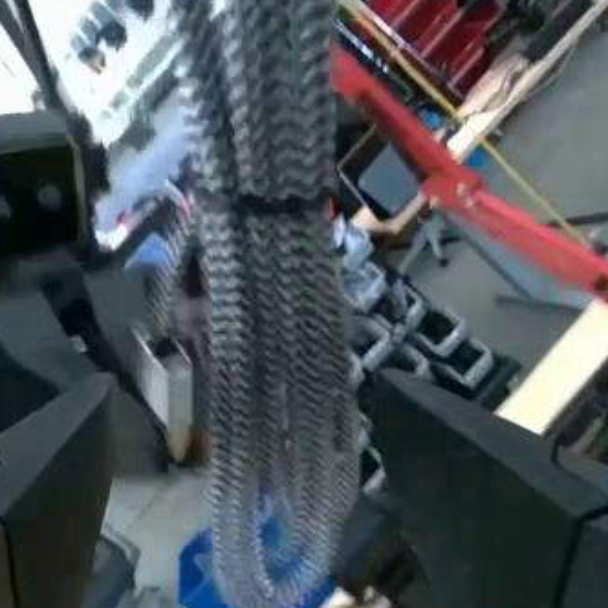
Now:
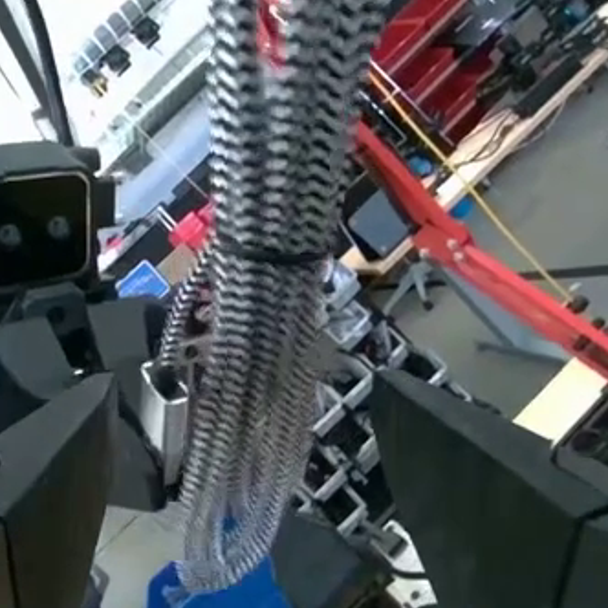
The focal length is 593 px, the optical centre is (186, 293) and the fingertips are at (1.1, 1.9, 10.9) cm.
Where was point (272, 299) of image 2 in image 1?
[262, 258]
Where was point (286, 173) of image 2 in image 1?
[252, 103]
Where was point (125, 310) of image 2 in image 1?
[123, 282]
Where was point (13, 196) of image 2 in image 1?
[0, 167]
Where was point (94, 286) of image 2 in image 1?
[92, 258]
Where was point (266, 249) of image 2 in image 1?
[243, 198]
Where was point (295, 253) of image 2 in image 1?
[279, 200]
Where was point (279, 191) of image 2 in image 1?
[246, 126]
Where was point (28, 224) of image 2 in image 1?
[17, 194]
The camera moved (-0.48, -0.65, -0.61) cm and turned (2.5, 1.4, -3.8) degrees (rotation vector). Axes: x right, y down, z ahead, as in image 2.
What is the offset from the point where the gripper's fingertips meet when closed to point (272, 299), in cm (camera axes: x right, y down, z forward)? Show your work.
Same point in image 1: (262, 258)
Lens distortion: small
Without the rotation = (262, 258) rotated by (-2.5, -1.4, 3.8) degrees = (249, 289)
Parallax in x = 249 − 272 = -23 px
Pixels from centre = 249 − 186 = 63 px
Depth = (focal length × move right − pixels from centre × move ahead) / parallax = (593 × (-0.48) − 63 × (-0.61)) / (-23) = (-284.64 − (-38.43)) / (-23) = -246.21 / (-23) = 10.7 cm
Right of the camera = (x − centre x) × depth / focal length = (272 − 186) × 10.7 / 593 = 1.6 cm
Down from the camera = (y − centre y) × depth / focal length = (299 − 293) × 10.7 / 593 = 0.1 cm
From the fingertips = (right, down, depth) − fingertips = (1.6, 0.1, 10.7) − (1.1, 1.9, 10.9) = (0.5, -1.8, -0.2) cm
Would closing now pinch that exact spot? maybe
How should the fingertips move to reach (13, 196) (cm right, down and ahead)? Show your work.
Same point in image 1: (0, 167)
Lens distortion: small
Without the rotation = (0, 167) rotated by (-2.5, -1.4, 3.8) degrees = (-6, 180)
Parallax in x = -6 − 13 = -19 px
Pixels from centre = -6 − 186 = -192 px
Depth = (focal length × move right − pixels from centre × move ahead) / parallax = (593 × (-0.48) − (-192) × (-0.61)) / (-19) = (-284.64 − 117.12) / (-19) = -401.76 / (-19) = 21.1 cm
Right of the camera = (x − centre x) × depth / focal length = (13 − 186) × 21.1 / 593 = -6.2 cm
Down from the camera = (y − centre y) × depth / focal length = (196 − 293) × 21.1 / 593 = -3.5 cm
From the fingertips = (right, down, depth) − fingertips = (-6.2, -3.5, 21.1) − (1.1, 1.9, 10.9) = (-7.3, -5.4, 10.2) cm
Would closing now pinch that exact spot? no
